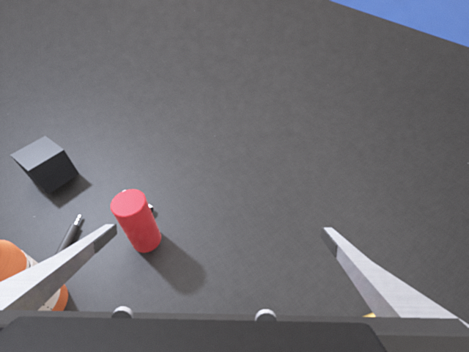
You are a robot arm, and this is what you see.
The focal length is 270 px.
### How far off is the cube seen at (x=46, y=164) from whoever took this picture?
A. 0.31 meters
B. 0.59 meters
A. 0.31 meters

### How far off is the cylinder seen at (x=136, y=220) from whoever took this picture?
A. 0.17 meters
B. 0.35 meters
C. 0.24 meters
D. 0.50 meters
C. 0.24 meters

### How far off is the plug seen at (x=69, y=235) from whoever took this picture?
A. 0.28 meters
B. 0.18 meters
A. 0.28 meters

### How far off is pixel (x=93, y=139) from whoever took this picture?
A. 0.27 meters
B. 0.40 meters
B. 0.40 meters

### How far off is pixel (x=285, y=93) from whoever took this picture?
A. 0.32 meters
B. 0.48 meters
B. 0.48 meters

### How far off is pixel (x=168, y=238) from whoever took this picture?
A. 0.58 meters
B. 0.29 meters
B. 0.29 meters

